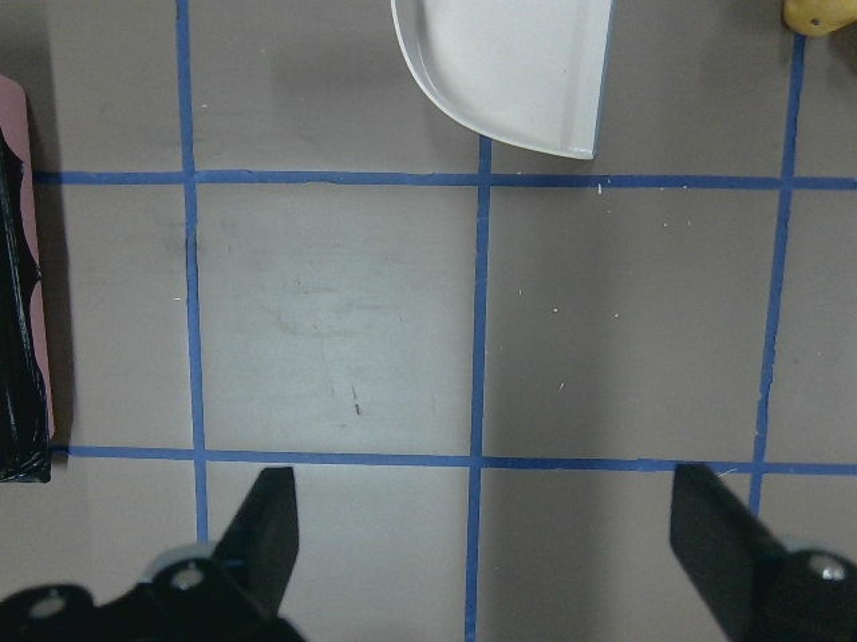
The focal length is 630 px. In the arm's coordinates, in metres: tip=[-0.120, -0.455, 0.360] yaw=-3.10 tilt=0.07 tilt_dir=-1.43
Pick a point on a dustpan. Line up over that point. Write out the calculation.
Dustpan: at (513, 70)
Going straight down, the gripper lands at: (466, 306)
Error right in the image ≈ 0.038 m
Error up in the image ≈ 0.185 m
Image right, in the arm's axes = (cos(yaw), sin(yaw)) = (cos(-3.10), sin(-3.10)) = (-0.999, -0.042)
Image up, in the arm's axes = (-sin(yaw), cos(yaw)) = (0.042, -0.999)
Move = error right · image right + error up · image up = 0.038 · (-0.999, -0.042) + 0.185 · (0.042, -0.999) = (-0.030, -0.186) m
Goal = tip + move = (-0.120, -0.455) + (-0.030, -0.186) = (-0.150, -0.641) m
Distance to move = √((-0.030)² + (-0.186)²) = 0.188 m
Lined up before moving (within 0.02 m)? 0.188 ≥ 0.02, so no
